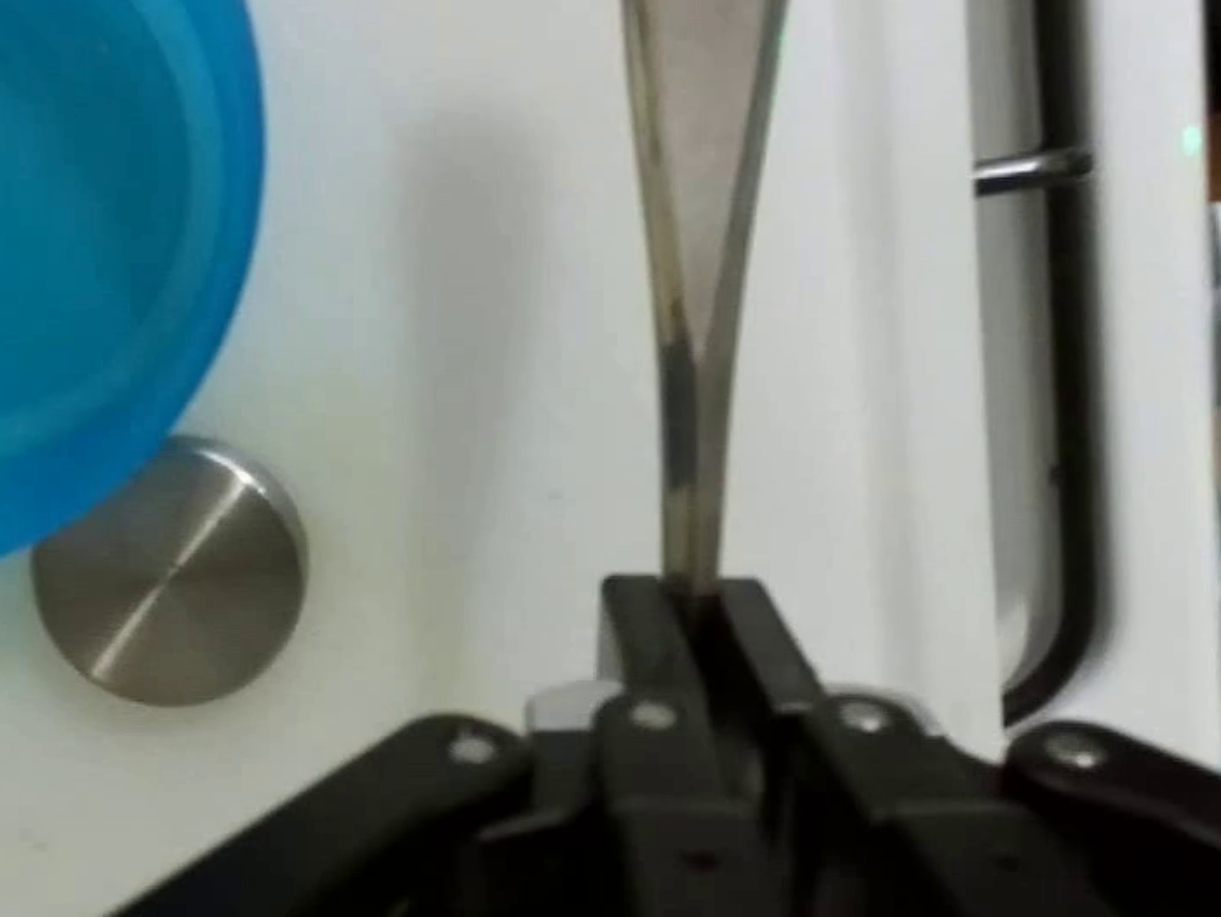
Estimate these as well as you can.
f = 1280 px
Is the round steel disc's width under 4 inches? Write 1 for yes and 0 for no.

1

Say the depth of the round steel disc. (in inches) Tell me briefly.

8.3 inches from the camera.

